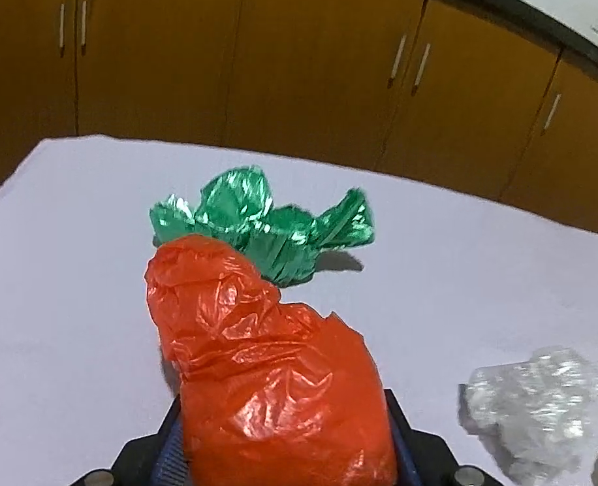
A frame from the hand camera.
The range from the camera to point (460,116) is 90.5 cm.
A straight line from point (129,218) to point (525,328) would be 26.5 cm long.
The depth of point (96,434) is 13.0 cm.
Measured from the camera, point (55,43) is 74.4 cm away.
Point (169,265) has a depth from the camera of 11.6 cm.
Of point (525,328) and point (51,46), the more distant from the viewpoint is point (51,46).
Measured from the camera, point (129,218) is 23.9 cm away.
